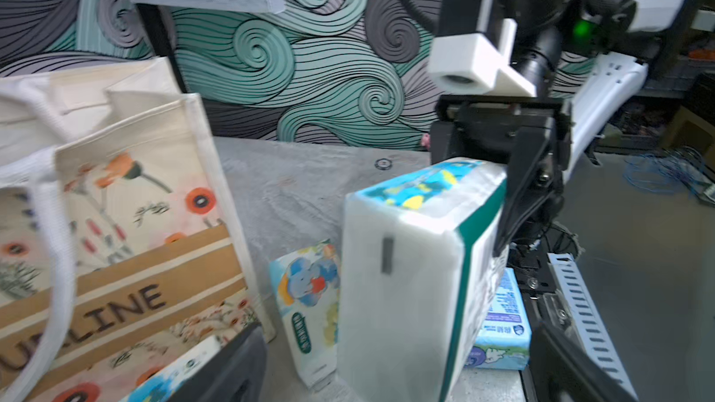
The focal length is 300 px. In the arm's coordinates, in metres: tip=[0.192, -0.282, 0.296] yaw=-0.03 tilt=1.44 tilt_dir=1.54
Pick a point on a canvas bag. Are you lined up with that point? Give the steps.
Canvas bag: at (110, 220)
Spot straight below the gripper: (400, 383)
Gap right in the picture ~ -0.232 m
Gap up in the picture ~ 0.121 m
Picture right, in the arm's axes = (cos(yaw), sin(yaw)) = (cos(-0.03), sin(-0.03)) = (1.000, -0.030)
Picture up, in the arm's axes = (-sin(yaw), cos(yaw)) = (0.030, 1.000)
Move = gap right * picture right + gap up * picture up = -0.232 * (1.000, -0.030) + 0.121 * (0.030, 1.000) = (-0.228, 0.128) m
Goal = tip + move = (0.192, -0.282) + (-0.228, 0.128) = (-0.036, -0.154) m
Distance to move = sqrt((-0.228)**2 + 0.128**2) = 0.261 m
Lined up (within 0.02 m)? 0.261 >= 0.02, so no
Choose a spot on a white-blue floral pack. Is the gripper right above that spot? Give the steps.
White-blue floral pack: at (305, 271)
Spot straight below the gripper: (400, 383)
Gap right in the picture ~ -0.124 m
Gap up in the picture ~ 0.190 m
Picture right, in the arm's axes = (cos(yaw), sin(yaw)) = (cos(-0.03), sin(-0.03)) = (1.000, -0.030)
Picture up, in the arm's axes = (-sin(yaw), cos(yaw)) = (0.030, 1.000)
Move = gap right * picture right + gap up * picture up = -0.124 * (1.000, -0.030) + 0.190 * (0.030, 1.000) = (-0.118, 0.194) m
Goal = tip + move = (0.192, -0.282) + (-0.118, 0.194) = (0.074, -0.088) m
Distance to move = sqrt((-0.118)**2 + 0.194**2) = 0.227 m
Lined up (within 0.02 m)? 0.227 >= 0.02, so no
